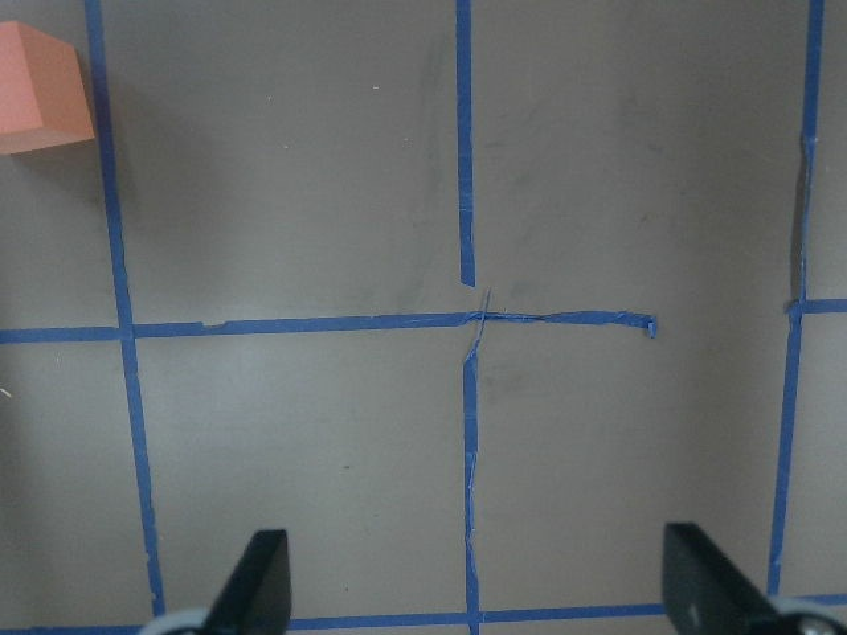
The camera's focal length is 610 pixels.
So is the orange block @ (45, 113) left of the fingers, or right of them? left
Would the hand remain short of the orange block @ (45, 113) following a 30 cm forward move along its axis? nope
